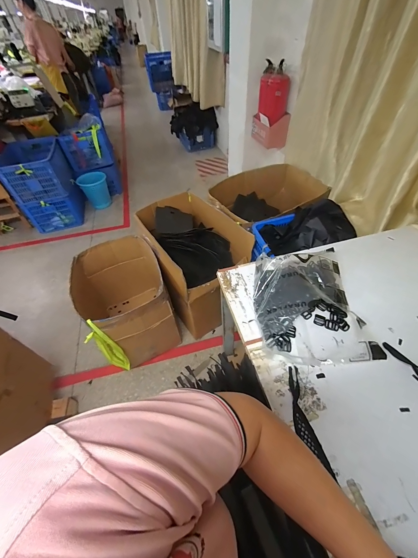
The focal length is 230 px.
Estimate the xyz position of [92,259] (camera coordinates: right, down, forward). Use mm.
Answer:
(-628, -103, 1253)

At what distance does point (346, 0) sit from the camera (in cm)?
97.5

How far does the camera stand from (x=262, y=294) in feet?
2.118

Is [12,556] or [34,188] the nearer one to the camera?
[12,556]

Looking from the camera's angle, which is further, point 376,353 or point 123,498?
point 376,353

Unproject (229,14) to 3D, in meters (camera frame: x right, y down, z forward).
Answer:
(0.145, -1.863, 1.635)

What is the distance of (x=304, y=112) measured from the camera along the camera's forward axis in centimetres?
145.8

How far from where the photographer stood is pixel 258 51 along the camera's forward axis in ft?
4.861

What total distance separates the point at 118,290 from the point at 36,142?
1735 mm

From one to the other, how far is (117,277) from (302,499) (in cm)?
134.4

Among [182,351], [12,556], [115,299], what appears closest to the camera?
[12,556]

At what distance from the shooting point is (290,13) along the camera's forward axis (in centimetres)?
126.3

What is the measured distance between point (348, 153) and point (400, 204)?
1.090 feet

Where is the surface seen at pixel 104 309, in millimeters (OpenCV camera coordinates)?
(-671, 196, 1482)

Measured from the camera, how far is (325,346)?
0.572 metres

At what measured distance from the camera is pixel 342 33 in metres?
1.014

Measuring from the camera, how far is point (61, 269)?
1.841 m

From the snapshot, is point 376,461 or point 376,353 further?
point 376,353

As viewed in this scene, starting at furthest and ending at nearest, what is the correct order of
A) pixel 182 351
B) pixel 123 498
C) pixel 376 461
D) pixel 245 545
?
pixel 182 351 > pixel 376 461 > pixel 245 545 > pixel 123 498

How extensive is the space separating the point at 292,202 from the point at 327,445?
152.5 centimetres

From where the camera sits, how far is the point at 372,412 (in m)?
0.483

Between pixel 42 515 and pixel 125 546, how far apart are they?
52 mm

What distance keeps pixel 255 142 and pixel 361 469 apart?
6.543 ft
